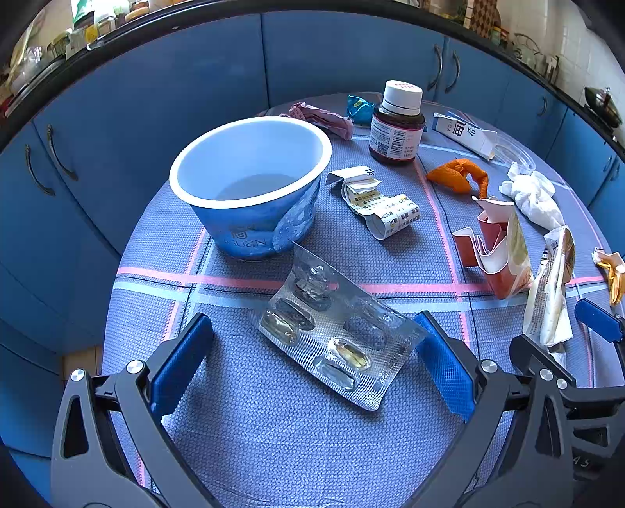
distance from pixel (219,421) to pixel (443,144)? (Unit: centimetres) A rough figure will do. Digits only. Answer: 30
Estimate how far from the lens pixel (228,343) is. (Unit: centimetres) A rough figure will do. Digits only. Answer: 10
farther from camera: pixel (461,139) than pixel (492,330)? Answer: yep
